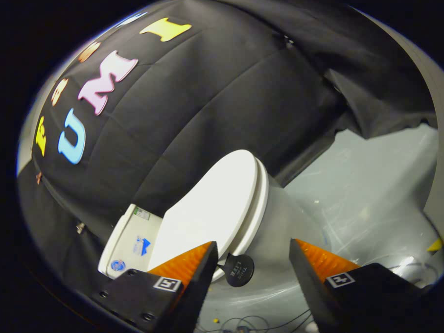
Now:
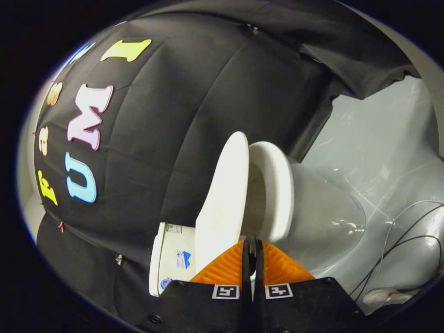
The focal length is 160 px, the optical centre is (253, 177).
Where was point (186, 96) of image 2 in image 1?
[199, 90]
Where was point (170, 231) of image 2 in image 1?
[137, 215]
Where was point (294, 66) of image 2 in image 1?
[313, 91]
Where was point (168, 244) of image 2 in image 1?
[132, 227]
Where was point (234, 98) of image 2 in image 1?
[243, 105]
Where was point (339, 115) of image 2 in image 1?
[337, 149]
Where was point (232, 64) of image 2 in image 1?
[254, 72]
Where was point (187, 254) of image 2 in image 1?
[146, 243]
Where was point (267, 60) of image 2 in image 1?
[288, 78]
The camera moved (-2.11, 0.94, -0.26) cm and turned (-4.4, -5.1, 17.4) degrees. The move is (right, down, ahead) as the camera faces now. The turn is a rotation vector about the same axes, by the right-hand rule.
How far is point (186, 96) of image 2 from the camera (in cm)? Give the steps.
In image 1: (199, 90)
Lens distortion: too large to triangulate
Depth ≈ 55.9 cm
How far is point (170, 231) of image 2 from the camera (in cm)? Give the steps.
In image 1: (137, 215)
Lens distortion: too large to triangulate
Depth ≈ 50.3 cm
